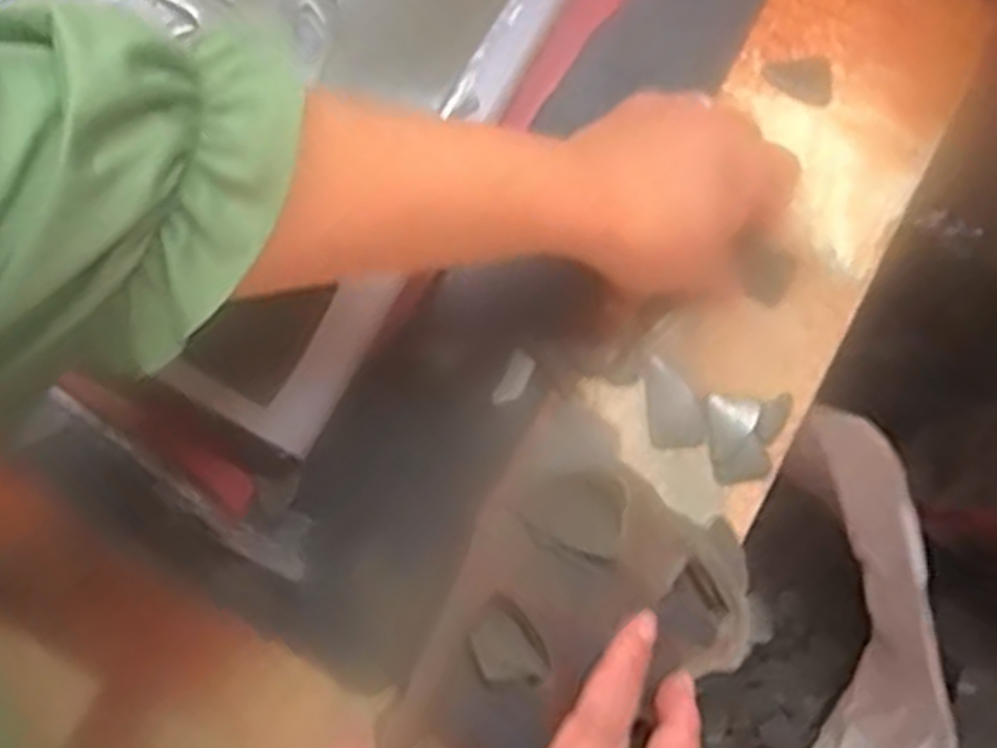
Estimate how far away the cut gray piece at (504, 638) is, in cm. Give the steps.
Edge pixels: (497, 601), (497, 686)
Actual size ≈ 3.1 cm
Apparent size = 686 − 601 = 85 px
Focal length ≈ 1030 px
Depth = focal length × actual size ÷ apparent size = 1030 × 3.1 ÷ 85 = 37.6 cm
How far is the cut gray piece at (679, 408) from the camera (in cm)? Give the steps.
Edge pixels: (659, 358), (674, 449)
Actual size ≈ 4.0 cm
Apparent size = √((674 − 659)² + (449 − 358)²) = 92 px
Depth = focal length × actual size ÷ apparent size = 1030 × 4.0 ÷ 92 = 44.8 cm
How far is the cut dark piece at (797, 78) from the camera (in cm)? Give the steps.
Edge pixels: (762, 75), (833, 75)
Actual size ≈ 3.3 cm
Apparent size = 833 − 762 = 71 px
Depth = focal length × actual size ÷ apparent size = 1030 × 3.3 ÷ 71 = 47.9 cm
